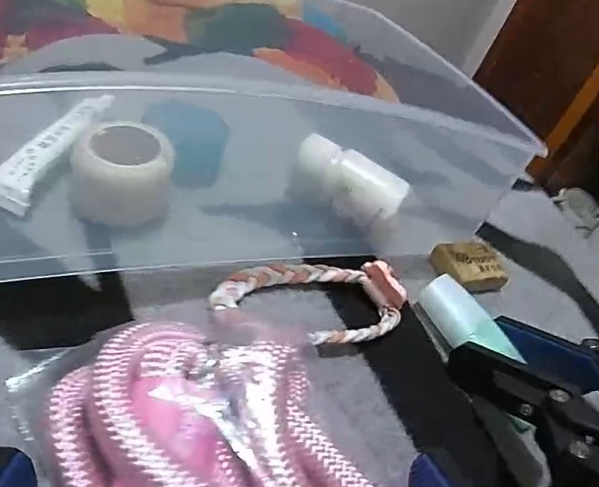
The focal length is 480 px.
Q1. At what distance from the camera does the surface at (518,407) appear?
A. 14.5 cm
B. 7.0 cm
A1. A. 14.5 cm

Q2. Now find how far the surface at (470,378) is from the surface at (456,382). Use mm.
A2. 7 mm

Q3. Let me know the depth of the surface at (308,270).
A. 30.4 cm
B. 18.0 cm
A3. B. 18.0 cm

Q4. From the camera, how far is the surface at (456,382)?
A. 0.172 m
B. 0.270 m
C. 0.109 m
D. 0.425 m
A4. A. 0.172 m

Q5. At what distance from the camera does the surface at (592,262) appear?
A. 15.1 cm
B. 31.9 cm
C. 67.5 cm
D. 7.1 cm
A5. B. 31.9 cm

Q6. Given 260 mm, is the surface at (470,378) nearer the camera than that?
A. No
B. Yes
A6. B. Yes

